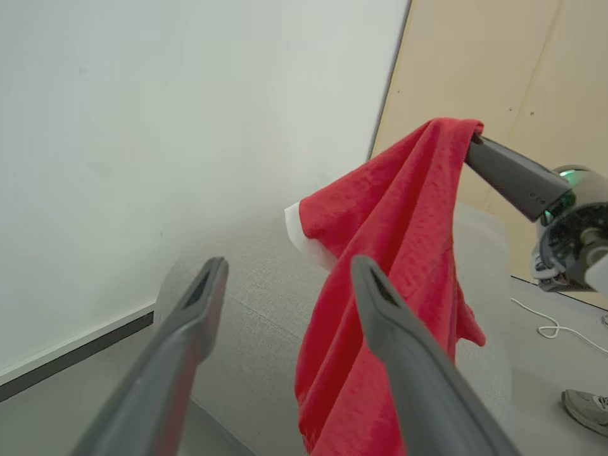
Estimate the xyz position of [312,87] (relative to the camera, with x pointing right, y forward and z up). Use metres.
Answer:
(0.029, 1.089, 0.485)

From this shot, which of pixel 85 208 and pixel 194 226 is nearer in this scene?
pixel 85 208

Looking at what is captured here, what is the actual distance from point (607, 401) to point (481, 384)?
0.712 meters

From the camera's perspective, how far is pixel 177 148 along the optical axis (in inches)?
27.70

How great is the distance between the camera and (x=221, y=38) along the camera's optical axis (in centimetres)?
70.6

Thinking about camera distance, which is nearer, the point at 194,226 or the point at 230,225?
the point at 194,226

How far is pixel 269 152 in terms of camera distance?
3.308 feet

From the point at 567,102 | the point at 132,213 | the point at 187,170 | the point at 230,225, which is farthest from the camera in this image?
the point at 567,102

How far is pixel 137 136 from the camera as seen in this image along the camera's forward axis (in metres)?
0.612

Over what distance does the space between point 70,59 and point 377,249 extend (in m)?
0.580

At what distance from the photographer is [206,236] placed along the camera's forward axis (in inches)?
34.44

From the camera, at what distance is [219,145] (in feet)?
2.659

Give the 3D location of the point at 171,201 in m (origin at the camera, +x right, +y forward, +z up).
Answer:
(-0.323, 0.739, 0.065)

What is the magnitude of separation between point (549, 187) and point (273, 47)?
86.3cm

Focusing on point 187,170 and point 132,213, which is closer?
point 132,213

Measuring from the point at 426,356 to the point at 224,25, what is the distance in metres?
0.829

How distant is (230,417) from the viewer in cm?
45.1

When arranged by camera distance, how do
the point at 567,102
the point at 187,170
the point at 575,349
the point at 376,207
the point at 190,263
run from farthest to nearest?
the point at 567,102
the point at 575,349
the point at 187,170
the point at 190,263
the point at 376,207

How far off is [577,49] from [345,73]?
0.885m

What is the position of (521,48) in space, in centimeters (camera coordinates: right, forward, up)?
(87.8, 129.2, 72.6)

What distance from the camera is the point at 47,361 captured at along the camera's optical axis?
0.574 meters

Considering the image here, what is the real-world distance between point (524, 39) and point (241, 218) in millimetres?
1334

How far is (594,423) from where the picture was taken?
0.755m
